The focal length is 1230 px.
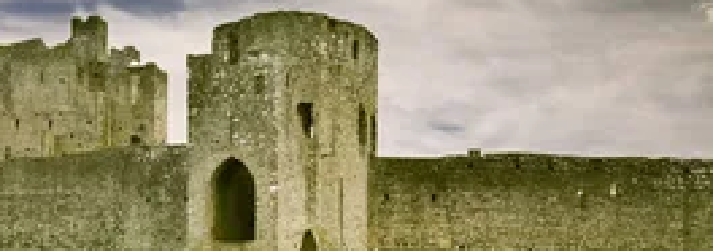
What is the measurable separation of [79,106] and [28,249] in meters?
16.0

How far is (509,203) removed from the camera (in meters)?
32.1

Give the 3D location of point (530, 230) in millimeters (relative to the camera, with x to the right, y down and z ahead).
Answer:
(4377, 2683, 31988)

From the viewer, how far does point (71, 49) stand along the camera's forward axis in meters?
47.1

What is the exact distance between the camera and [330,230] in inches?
1181

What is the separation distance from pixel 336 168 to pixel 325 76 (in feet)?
7.44

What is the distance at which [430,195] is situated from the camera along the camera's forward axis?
3214cm

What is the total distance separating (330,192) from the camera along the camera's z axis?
30.1 metres

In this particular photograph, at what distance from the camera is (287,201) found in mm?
28967

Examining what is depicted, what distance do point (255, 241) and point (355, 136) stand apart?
13.6 feet

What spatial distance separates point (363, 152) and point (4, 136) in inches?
789

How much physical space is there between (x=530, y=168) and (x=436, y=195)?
8.21 feet

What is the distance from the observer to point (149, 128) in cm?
5019

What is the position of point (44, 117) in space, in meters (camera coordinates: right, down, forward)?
(-12.04, -0.33, 46.49)

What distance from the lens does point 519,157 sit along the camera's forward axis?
32413 millimetres

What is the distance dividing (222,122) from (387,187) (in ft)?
16.9

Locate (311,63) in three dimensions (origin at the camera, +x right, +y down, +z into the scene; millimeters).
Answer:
(-1084, -1501, 29768)

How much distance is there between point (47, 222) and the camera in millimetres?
31243
